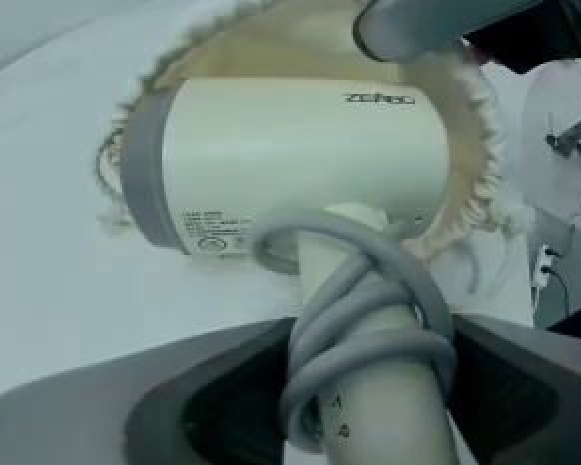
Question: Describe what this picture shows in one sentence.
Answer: A gripper's jaws are around the handle of a cream hair dryer with its grey cord wrapped around it, lying at the opening of a cream drawstring cloth bag on a white table.

Question: Give me the depth of pixel (580, 48).
Answer: approx. 8.9 cm

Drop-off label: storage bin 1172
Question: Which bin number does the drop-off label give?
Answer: Bin 1172

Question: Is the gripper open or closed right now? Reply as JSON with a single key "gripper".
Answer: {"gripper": "open"}

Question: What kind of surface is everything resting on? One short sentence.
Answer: It's all on a plain white tabletop.

